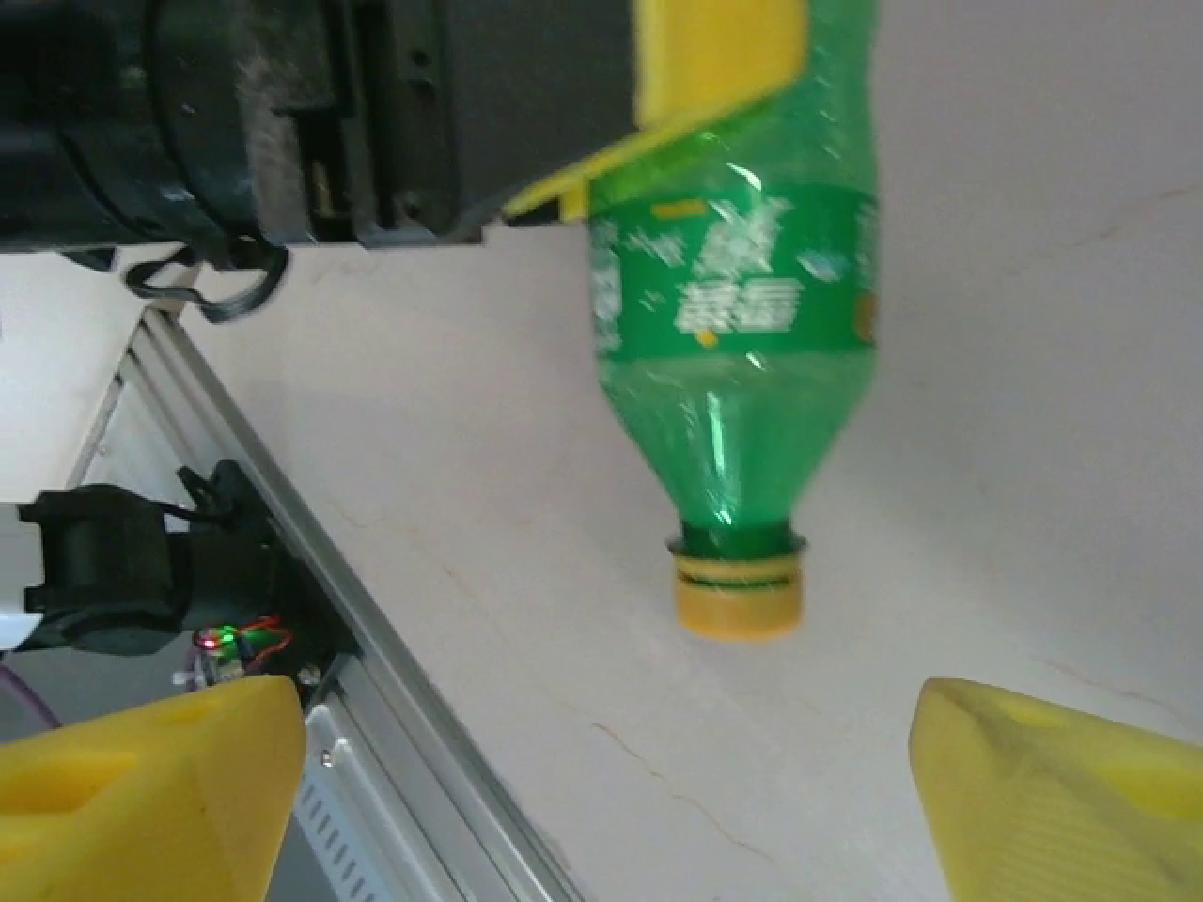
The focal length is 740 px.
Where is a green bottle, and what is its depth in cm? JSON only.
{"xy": [734, 235], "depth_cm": 14.0}
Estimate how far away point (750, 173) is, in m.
0.14
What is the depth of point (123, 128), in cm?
15.6
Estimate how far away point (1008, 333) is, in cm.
26.8
